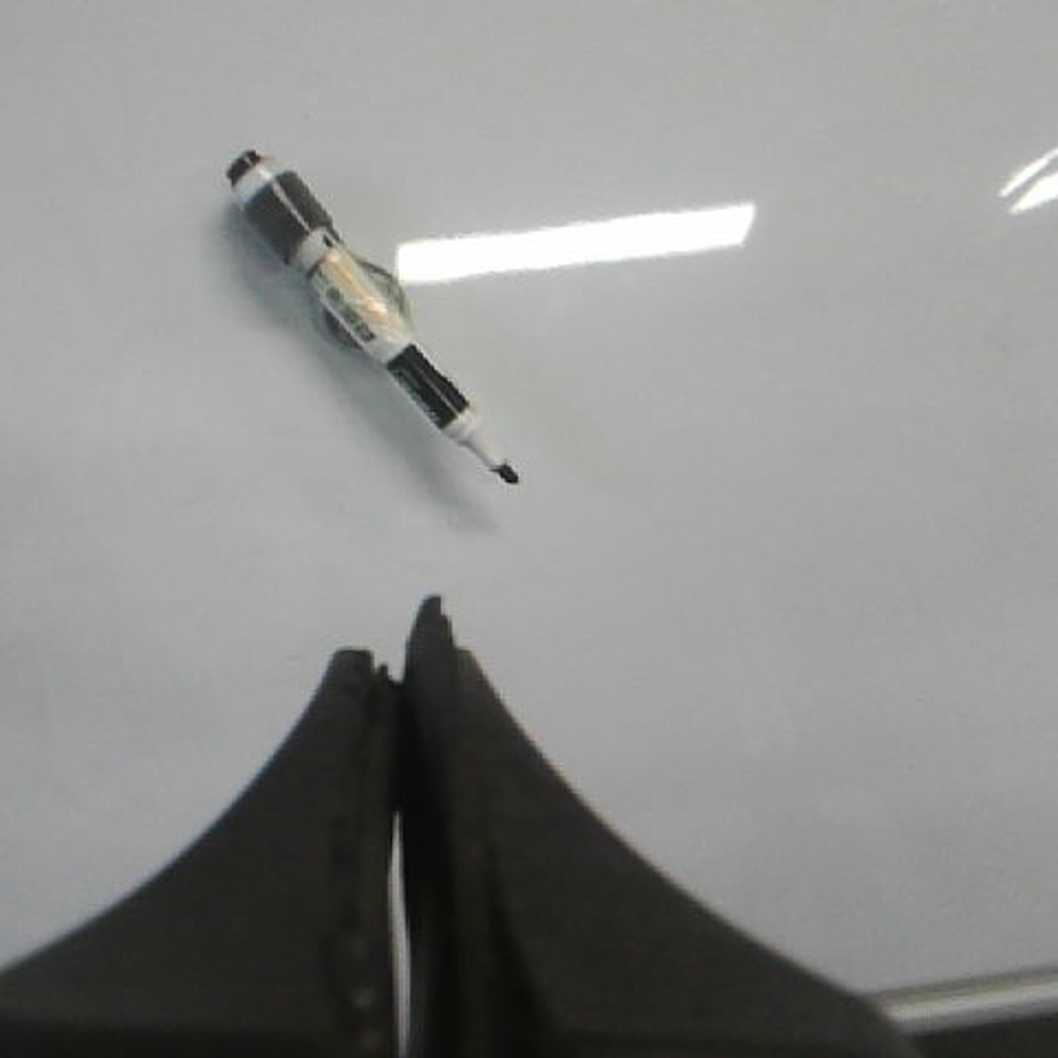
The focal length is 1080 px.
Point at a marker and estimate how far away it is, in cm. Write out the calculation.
Location: (276, 199)
Edges: (240, 155), (512, 482)
Size in pixels = sqrt((512 - 240)**2 + (482 - 155)**2) = 425 px
Real size ~ 14.0 cm
Depth = focal length * real size / size in pixels = 1080 * 14.0 / 425 = 35.6 cm
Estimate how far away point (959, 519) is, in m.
0.397
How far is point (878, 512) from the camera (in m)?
0.396
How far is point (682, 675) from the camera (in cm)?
40.0
